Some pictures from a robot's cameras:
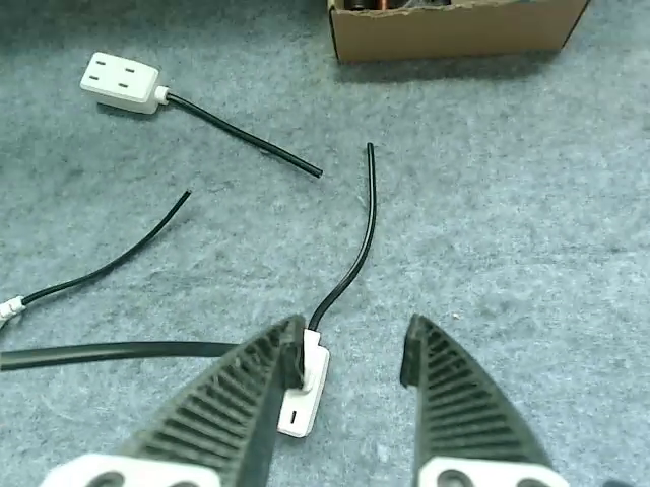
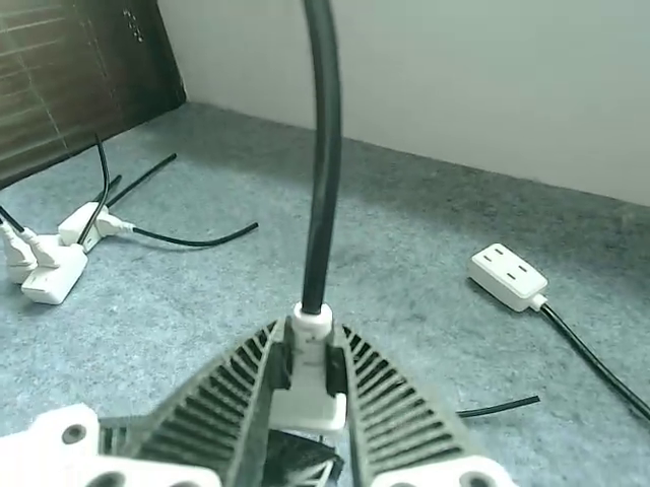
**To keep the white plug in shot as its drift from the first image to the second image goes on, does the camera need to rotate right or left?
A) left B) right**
B

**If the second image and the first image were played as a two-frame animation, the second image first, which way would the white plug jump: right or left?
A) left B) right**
A

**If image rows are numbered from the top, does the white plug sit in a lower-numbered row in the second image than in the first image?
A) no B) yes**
A

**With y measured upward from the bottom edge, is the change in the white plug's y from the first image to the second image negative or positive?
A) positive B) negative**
B

